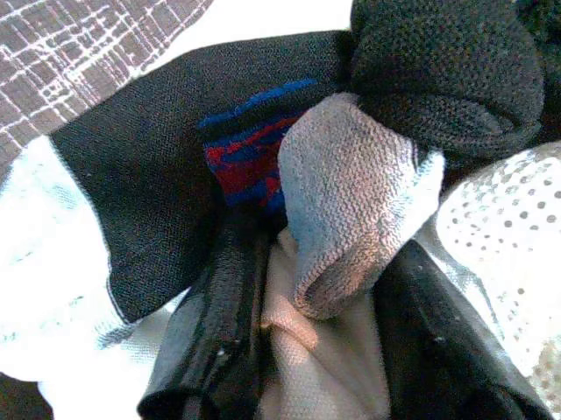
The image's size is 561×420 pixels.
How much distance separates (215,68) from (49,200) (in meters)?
0.05

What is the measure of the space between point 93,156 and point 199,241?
0.096ft

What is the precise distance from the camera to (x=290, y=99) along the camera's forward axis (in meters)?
0.08

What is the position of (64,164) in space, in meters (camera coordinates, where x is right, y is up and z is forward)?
(-0.046, 0.008, 0.074)

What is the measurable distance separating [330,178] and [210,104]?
1.34 inches

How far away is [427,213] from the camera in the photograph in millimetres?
63

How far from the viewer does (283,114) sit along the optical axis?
0.265 feet

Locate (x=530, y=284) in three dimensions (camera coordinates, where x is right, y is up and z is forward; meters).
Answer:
(0.050, -0.016, 0.071)

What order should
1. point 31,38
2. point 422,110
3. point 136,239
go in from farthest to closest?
point 31,38 > point 136,239 > point 422,110

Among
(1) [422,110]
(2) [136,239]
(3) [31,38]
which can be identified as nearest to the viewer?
(1) [422,110]

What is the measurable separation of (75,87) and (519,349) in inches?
8.84

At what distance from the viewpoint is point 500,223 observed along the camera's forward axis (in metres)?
0.07

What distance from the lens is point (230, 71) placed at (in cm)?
7.8

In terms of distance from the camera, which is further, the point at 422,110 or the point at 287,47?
the point at 287,47

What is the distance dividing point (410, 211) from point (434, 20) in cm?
3.2

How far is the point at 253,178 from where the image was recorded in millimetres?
86

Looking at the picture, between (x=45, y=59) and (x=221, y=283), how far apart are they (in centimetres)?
18.8

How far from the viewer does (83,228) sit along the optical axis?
3.04 inches

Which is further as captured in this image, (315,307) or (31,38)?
(31,38)

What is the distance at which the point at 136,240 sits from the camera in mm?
78

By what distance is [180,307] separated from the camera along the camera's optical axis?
0.06m

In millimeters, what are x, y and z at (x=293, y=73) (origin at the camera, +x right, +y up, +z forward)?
(3, 29, 79)
